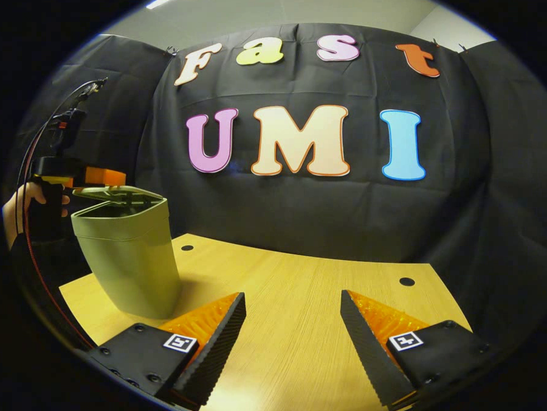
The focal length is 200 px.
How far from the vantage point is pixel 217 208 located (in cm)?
79.6

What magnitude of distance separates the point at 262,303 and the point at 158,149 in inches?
36.71

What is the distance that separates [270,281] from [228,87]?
0.86 metres

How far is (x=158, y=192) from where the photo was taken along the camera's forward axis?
2.905 feet

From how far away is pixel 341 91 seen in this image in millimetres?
573

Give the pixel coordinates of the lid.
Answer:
[115,195]

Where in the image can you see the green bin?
[130,269]

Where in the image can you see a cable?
(28, 214)

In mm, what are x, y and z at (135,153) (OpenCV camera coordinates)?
(-770, -323, 840)

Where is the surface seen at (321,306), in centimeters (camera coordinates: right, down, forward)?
(10.9, 27.4, 39.6)

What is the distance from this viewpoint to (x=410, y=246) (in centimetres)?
58.2

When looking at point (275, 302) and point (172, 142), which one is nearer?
point (275, 302)

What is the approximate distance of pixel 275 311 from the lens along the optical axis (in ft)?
1.26

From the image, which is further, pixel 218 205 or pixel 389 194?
pixel 218 205

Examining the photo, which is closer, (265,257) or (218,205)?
(265,257)

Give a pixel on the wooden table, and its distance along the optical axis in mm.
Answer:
(300, 287), 481 mm

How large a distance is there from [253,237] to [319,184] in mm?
355

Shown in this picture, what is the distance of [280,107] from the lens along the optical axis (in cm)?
64.7

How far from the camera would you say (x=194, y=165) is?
2.575ft

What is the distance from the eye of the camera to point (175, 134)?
0.79 m

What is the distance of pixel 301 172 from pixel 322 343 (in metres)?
0.58
